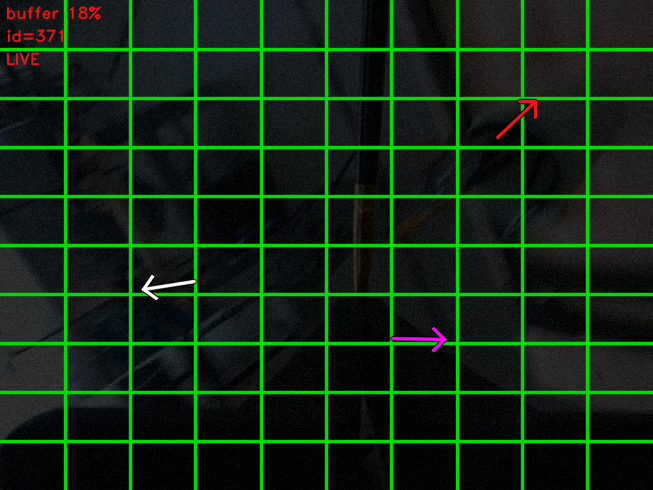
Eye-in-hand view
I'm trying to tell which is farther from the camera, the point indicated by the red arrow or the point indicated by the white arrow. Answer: The point indicated by the white arrow
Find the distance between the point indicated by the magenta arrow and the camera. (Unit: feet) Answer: 7.4 feet
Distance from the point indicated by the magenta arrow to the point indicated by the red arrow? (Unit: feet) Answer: 6.9 feet
